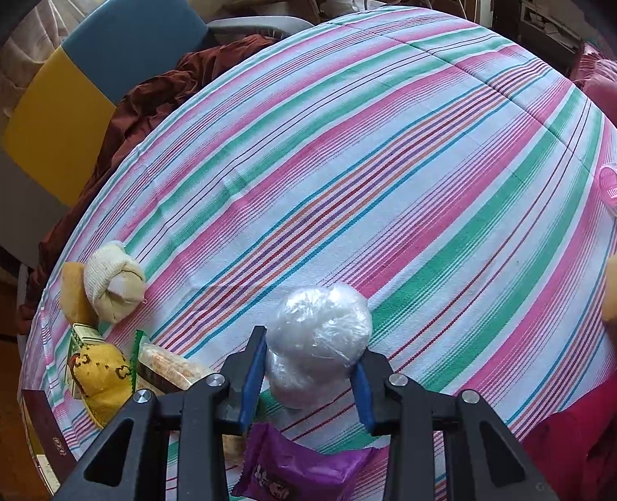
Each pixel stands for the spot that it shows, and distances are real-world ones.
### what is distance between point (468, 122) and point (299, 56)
approx 20.8 cm

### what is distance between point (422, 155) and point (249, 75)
approx 23.2 cm

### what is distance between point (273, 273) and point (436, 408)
approx 11.2 cm

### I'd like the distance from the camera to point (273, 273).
Estimated at 14.7 cm.

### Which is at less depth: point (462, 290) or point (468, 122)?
Point (462, 290) is nearer the lens.

